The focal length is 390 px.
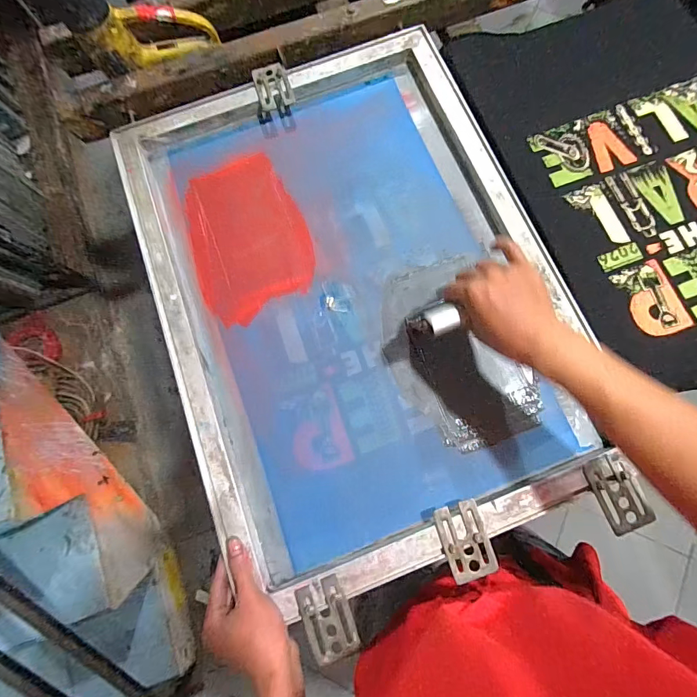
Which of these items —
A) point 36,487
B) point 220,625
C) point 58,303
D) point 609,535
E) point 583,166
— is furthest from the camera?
point 58,303

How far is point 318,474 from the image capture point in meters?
0.500

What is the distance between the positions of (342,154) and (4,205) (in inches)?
58.62

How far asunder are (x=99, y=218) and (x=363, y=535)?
179.0cm

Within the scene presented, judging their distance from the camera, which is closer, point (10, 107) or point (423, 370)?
point (423, 370)

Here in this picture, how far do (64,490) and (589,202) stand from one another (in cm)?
134.5

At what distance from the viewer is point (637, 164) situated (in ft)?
1.764

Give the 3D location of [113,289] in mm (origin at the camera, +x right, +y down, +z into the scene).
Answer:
(-928, -243, 1641)

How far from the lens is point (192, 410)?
51.3 cm

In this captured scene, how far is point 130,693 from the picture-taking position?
122.0 cm

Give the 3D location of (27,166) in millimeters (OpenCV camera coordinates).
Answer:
(-1271, -733, 1650)

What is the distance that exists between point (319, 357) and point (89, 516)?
100.1 cm

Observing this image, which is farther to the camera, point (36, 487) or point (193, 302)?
point (36, 487)

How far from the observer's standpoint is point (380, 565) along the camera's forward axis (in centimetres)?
45.0

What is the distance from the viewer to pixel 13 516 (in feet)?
3.174

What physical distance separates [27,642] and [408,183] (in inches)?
55.70

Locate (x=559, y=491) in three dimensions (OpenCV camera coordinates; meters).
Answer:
(0.248, 0.166, 0.441)

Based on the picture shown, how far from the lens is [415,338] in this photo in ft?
1.700

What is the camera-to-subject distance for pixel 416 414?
1.651 ft

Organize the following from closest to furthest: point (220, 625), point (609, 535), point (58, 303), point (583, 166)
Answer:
point (220, 625) < point (583, 166) < point (609, 535) < point (58, 303)

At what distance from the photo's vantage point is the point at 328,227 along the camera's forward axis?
1.843ft

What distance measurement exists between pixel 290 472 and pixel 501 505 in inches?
10.13

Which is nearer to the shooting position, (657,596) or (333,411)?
(333,411)
